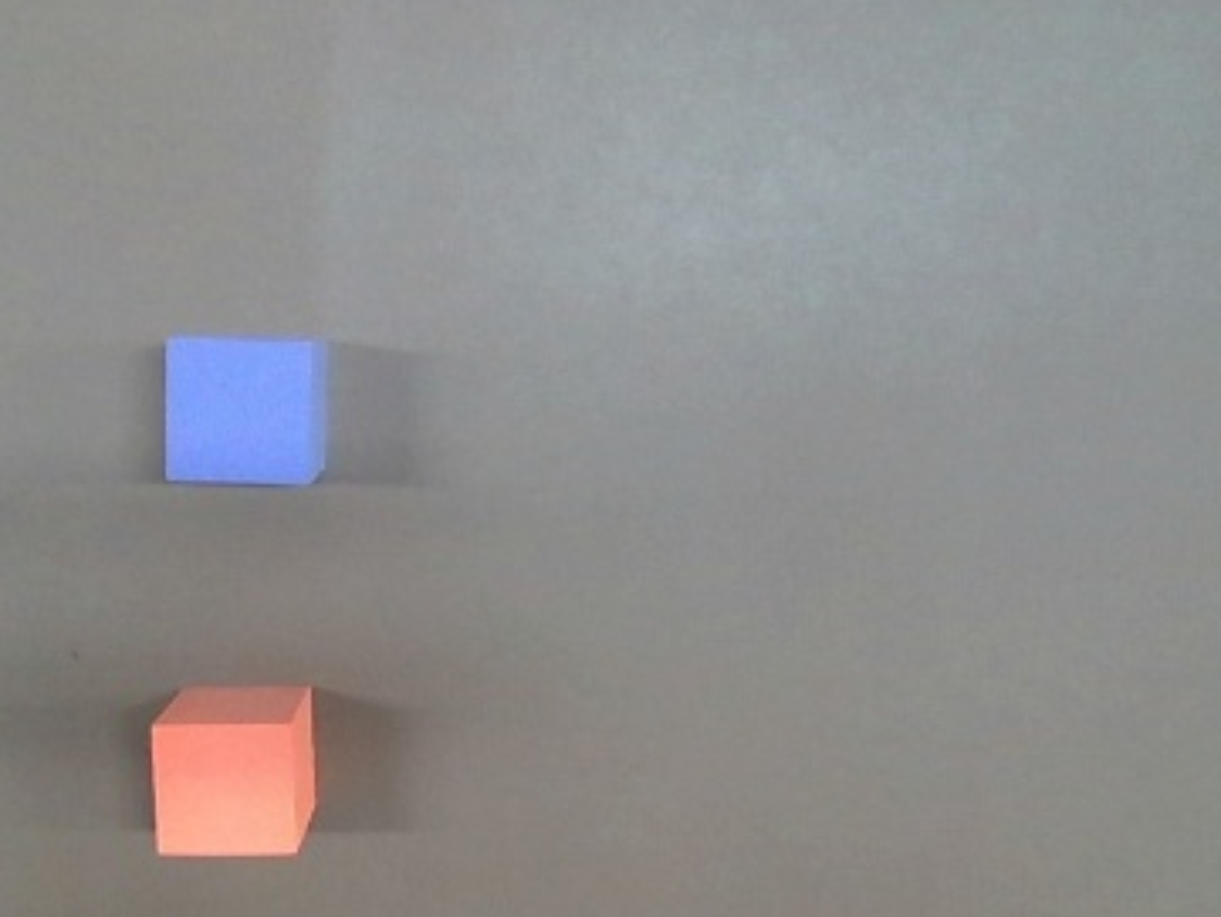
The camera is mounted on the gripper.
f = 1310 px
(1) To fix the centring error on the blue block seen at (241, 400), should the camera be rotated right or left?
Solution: left
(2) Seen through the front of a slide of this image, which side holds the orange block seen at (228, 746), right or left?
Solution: left
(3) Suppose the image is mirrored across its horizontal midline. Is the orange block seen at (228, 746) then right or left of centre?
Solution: left
